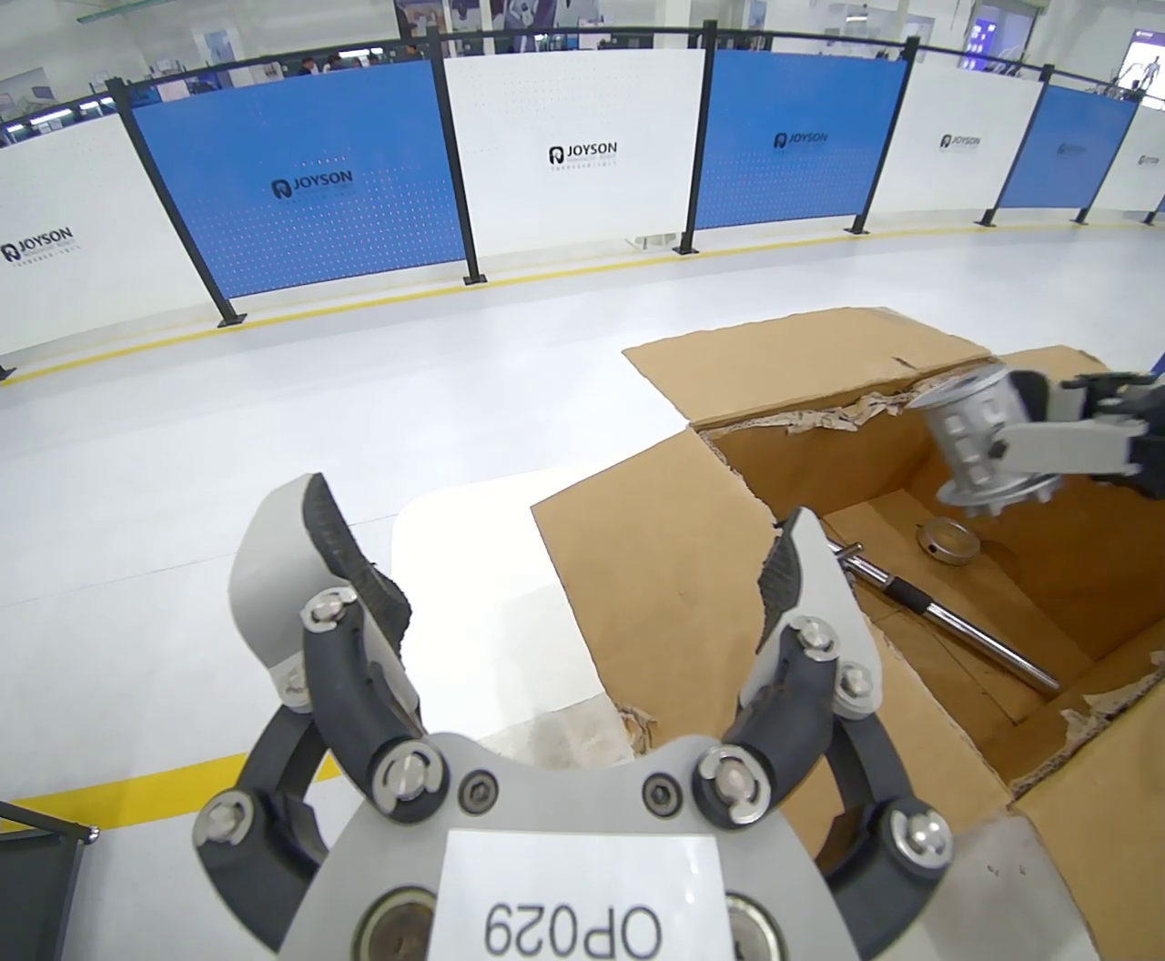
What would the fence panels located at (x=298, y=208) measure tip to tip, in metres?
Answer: About 1.391 m, I think.
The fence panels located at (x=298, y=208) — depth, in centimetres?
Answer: It's 218.1 cm away.
